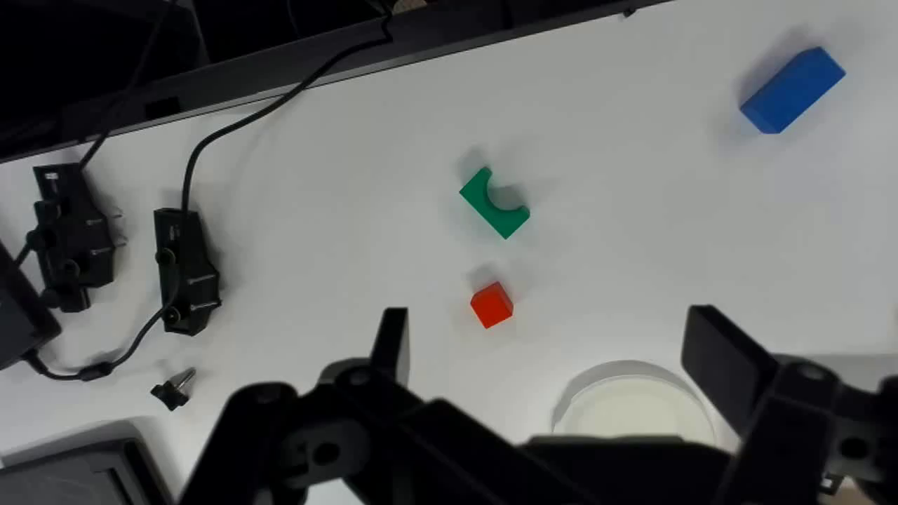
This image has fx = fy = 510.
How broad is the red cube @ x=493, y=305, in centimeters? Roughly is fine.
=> 4 centimeters.
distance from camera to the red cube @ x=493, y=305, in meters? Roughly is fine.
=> 0.47 meters.
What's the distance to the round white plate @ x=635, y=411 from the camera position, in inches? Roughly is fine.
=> 20 inches.
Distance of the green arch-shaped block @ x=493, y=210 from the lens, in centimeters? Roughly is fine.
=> 46 centimeters.
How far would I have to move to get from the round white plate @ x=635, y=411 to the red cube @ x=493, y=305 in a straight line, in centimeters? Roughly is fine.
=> 18 centimeters.
